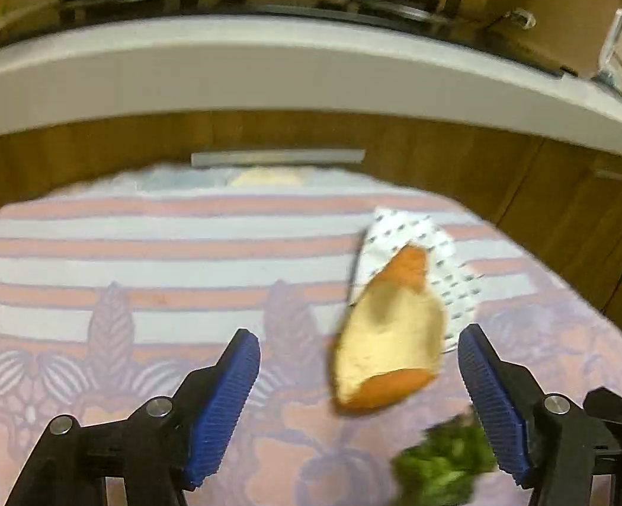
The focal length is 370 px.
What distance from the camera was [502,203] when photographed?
40.6cm

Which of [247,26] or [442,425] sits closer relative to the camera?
[442,425]

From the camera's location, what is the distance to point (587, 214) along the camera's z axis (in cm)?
47.7

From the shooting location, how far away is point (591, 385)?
0.601 ft

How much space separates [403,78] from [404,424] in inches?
9.20

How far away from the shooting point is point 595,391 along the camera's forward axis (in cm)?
12.4

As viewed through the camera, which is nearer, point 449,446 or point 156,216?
point 449,446

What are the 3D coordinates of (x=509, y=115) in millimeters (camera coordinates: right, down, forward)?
(183, -130, 287)

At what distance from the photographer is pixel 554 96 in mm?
276

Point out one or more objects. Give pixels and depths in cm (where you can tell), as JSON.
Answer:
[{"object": "crumpled white dotted wrapper", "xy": [420, 241]}, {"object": "curled orange peel", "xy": [390, 342], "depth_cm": 18.3}, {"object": "white-topped kitchen counter", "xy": [242, 57], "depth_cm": 21.3}, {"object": "green leafy scrap", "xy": [441, 467], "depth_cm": 13.5}, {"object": "patterned tablecloth", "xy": [124, 384], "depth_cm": 15.5}]

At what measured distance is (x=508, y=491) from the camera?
0.138 metres

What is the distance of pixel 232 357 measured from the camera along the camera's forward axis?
0.099m

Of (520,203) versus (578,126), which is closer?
(578,126)

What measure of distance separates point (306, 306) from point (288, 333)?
0.80 inches

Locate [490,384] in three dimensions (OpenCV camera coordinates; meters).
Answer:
(0.046, 0.035, 0.082)

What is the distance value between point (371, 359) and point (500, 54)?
0.367 m

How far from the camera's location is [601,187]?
0.433 meters

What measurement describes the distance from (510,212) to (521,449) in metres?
0.433
